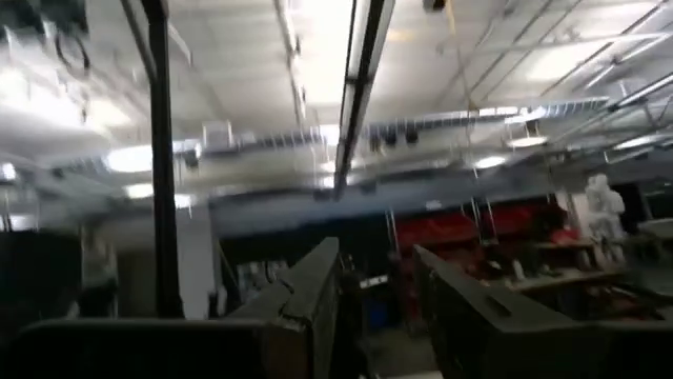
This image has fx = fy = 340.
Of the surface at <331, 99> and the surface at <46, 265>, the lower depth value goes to the surface at <46, 265>.
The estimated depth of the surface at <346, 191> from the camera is 14.7 ft.
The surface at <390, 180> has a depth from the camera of 14.8 ft.
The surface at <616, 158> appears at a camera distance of 14.9 ft.
